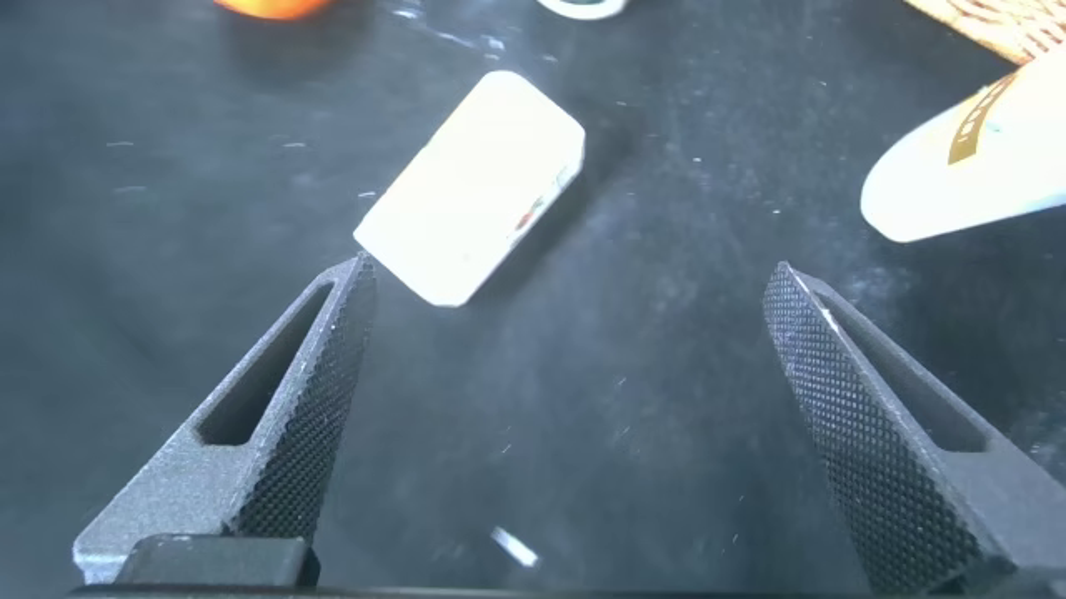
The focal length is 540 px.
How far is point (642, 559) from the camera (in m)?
0.216
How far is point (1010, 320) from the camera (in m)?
0.206
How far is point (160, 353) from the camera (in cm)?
24.3
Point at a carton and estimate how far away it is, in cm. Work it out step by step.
Position in the image: (472, 188)
Opposite edges: (400, 278), (551, 100)
Span in pixels = √((551 − 400)² + (278 − 100)²) = 233 px
Physical span ≈ 8.2 cm
Depth = focal length × physical span / span in pixels = 540 × 8.2 / 233 = 19.0 cm
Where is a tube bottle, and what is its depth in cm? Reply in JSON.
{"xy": [965, 167], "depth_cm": 16.2}
